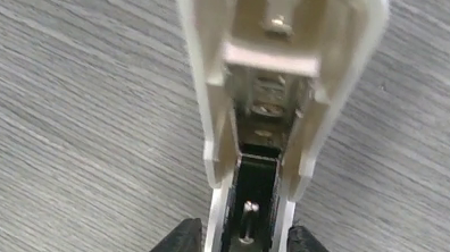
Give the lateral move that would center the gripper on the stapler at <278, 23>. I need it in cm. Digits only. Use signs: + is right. 0.7
